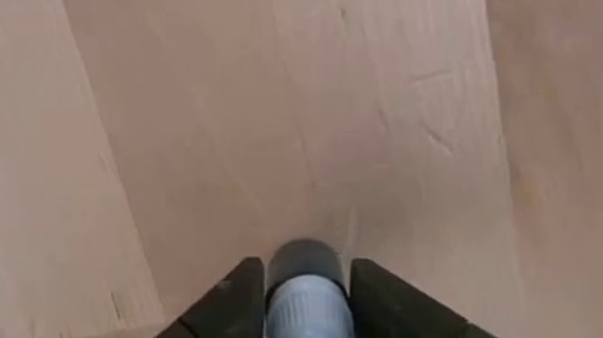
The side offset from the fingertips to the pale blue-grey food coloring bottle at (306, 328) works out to 0.2 cm left.
